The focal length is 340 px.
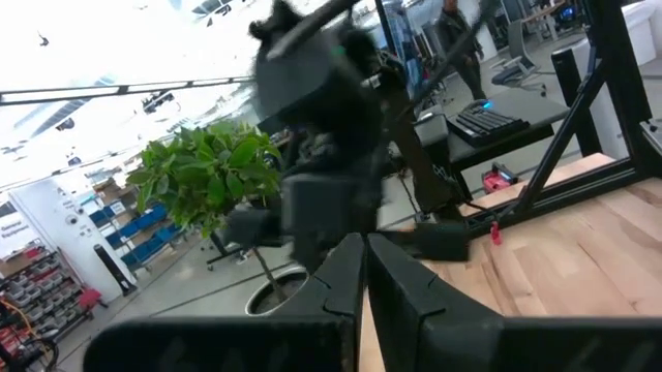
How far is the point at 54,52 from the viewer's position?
346.1 centimetres

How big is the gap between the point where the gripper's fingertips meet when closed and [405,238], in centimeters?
14.7

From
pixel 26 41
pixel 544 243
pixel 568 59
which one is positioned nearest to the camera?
pixel 544 243

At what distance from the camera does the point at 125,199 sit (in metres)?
5.60

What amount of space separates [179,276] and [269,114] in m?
6.03

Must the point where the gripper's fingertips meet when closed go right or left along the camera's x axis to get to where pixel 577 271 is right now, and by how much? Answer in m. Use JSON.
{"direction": "right", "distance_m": 0.357}

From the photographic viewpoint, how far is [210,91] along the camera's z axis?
5128mm

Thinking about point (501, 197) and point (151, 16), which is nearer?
point (501, 197)

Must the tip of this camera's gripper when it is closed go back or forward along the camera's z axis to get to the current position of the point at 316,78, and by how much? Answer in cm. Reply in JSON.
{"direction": "forward", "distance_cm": 9.4}

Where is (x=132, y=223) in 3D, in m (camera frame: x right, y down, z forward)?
(-3.430, 0.590, 5.671)

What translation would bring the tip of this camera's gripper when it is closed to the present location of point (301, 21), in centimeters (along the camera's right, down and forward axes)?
(-3.2, -13.1, 11.3)

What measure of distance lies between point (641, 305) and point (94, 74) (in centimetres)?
475.9

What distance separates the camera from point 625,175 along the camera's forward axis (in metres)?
0.63

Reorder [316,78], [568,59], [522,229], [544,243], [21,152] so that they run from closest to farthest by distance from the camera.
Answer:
[316,78] < [544,243] < [522,229] < [568,59] < [21,152]

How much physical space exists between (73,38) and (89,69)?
0.32m

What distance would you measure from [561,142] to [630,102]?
12.5cm

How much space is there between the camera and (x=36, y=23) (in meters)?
3.31

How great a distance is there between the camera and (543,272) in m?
0.53

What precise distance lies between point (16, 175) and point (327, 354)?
624.1 cm

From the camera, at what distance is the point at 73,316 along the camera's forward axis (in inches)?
193.35

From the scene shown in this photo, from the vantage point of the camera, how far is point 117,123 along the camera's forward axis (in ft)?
16.97

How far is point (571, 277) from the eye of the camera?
0.50 metres

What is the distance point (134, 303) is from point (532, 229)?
235.18 inches

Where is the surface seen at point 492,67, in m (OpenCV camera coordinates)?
(2.387, -1.827, 4.996)

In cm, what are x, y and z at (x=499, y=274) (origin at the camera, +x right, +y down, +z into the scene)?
(28.7, 14.8, 57.9)

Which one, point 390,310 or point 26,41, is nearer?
point 390,310
